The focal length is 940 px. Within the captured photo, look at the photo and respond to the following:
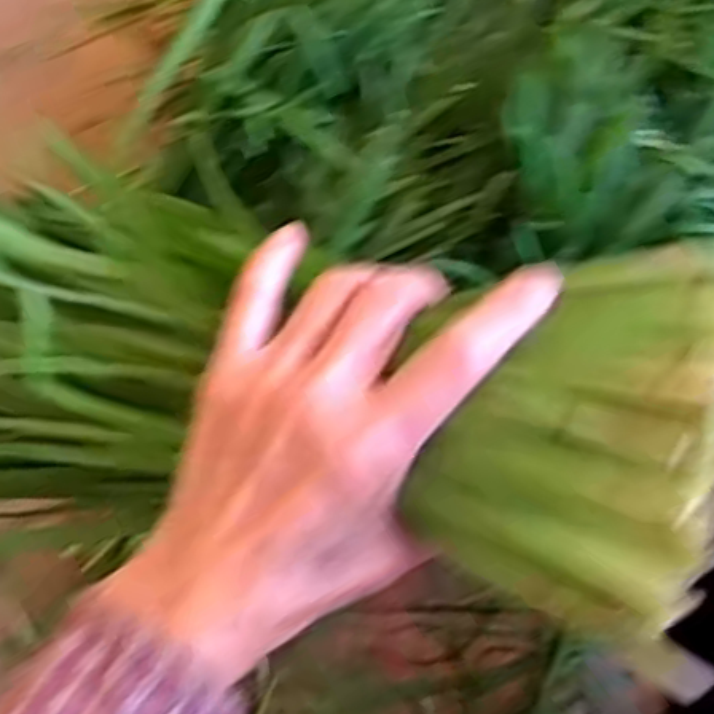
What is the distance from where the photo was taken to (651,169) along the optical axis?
25.29 inches

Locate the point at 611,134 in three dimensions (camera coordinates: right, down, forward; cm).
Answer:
(16.8, -14.8, 63.4)

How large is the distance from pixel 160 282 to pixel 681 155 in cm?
41.3

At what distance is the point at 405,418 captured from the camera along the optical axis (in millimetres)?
287

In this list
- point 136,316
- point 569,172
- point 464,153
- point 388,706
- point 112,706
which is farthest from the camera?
point 388,706

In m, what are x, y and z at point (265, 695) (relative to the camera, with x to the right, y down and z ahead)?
(-0.078, 0.281, 0.810)

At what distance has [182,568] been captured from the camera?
0.293 m

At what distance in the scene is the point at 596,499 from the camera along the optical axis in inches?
11.05

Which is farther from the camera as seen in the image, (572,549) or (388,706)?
(388,706)

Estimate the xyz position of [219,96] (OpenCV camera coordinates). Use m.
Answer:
(-0.108, -0.206, 0.724)

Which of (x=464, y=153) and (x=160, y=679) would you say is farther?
(x=464, y=153)

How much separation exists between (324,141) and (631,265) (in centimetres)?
45.5

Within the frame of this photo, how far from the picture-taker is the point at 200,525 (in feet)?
0.972

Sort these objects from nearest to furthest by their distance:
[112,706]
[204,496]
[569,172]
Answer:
[112,706], [204,496], [569,172]

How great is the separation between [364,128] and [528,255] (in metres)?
0.191

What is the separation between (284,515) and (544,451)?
0.261 ft

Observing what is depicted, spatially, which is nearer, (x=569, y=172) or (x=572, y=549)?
(x=572, y=549)

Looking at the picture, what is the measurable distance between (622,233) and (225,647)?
0.451 meters

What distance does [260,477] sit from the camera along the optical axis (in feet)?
0.962

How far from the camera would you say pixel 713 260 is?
30.0cm

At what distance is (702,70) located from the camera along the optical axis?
656mm

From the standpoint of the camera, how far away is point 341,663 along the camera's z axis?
81.7cm

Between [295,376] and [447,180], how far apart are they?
0.438m
